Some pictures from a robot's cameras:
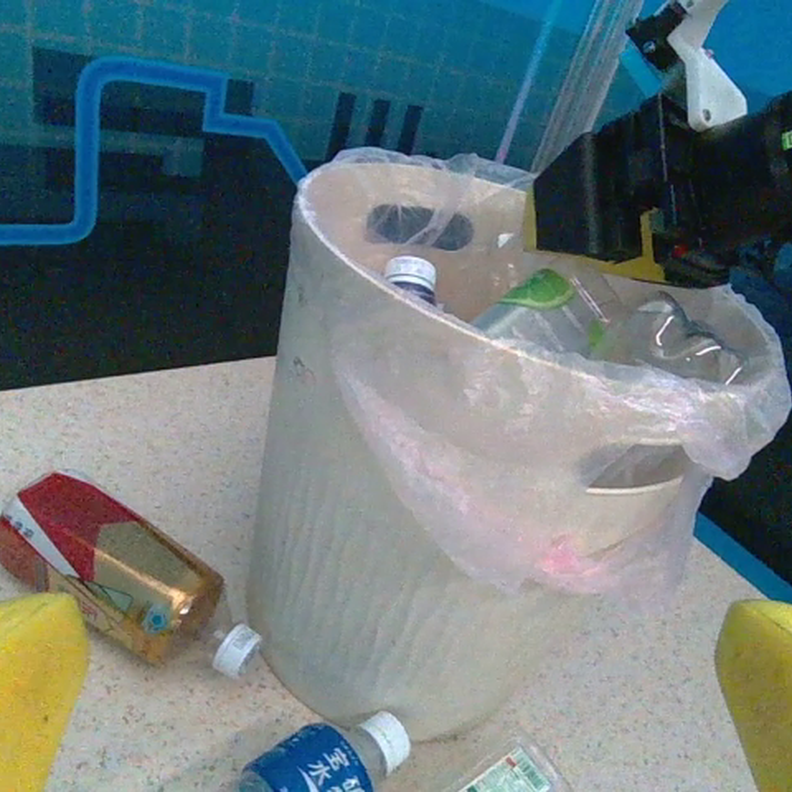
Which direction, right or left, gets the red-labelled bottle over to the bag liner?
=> Right
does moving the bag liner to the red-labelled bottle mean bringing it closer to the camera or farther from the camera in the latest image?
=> Farther
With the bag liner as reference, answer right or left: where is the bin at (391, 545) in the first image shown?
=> Left
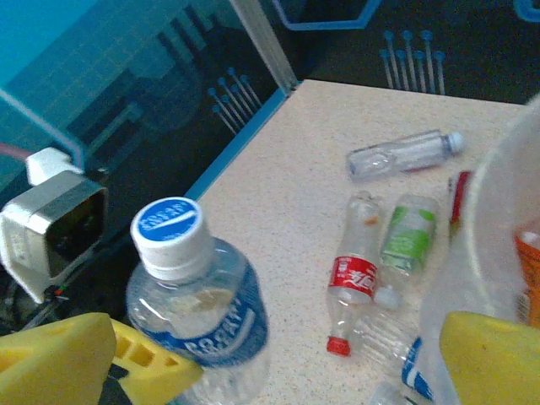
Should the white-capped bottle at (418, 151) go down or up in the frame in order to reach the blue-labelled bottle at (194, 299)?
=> Down
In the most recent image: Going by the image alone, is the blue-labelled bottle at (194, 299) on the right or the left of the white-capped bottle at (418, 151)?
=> Left
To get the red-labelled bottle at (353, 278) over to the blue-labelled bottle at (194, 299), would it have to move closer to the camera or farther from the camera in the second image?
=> Closer
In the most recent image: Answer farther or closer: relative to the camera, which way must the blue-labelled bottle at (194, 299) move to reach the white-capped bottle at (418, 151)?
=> Farther
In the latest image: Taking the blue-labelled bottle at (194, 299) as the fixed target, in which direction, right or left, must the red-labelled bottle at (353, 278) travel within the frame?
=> Left
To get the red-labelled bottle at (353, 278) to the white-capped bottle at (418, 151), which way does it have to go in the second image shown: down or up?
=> Up
